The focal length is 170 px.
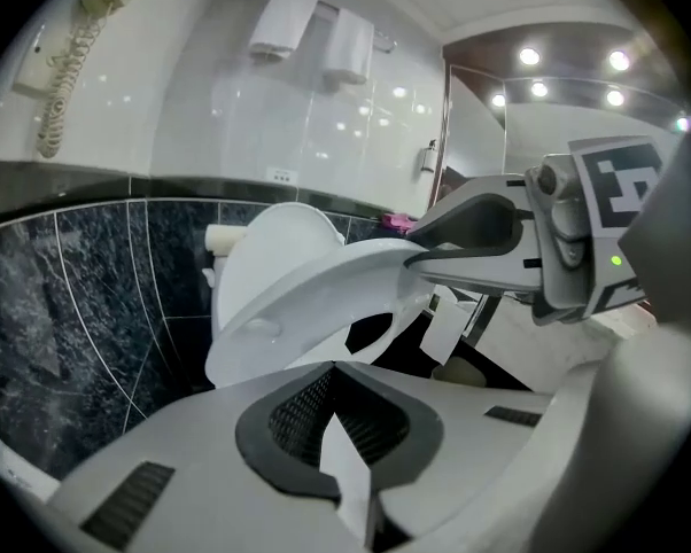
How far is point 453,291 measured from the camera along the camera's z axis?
0.460m

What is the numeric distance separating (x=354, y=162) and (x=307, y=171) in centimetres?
18.8

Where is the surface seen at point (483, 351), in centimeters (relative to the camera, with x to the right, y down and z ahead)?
(38.0, 20.6, 38.8)

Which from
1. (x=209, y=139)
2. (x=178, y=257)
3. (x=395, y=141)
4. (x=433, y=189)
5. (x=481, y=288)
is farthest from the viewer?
(x=433, y=189)

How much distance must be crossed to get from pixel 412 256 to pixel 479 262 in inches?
2.05

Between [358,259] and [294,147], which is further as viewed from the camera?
[294,147]

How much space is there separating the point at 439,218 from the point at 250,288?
1.203 feet

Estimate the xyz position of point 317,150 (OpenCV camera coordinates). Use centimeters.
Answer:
(-8.8, -41.7, 49.3)

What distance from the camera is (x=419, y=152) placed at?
0.698m

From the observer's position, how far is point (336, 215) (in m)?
0.627

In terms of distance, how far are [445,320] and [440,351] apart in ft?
0.338

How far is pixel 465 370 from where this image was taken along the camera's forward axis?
0.708 m

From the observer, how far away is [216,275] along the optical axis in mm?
370

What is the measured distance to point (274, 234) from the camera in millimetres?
360

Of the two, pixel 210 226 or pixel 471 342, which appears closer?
pixel 210 226

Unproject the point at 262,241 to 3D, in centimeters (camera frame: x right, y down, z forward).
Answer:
(-17.9, -7.6, 34.6)

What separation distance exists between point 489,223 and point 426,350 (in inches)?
20.46

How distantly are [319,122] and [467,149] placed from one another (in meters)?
0.839

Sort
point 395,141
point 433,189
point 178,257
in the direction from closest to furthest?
point 178,257, point 395,141, point 433,189

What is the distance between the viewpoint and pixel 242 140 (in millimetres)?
372

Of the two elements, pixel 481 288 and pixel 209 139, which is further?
pixel 209 139

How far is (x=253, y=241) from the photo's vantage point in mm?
333

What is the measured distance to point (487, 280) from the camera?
0.097 meters
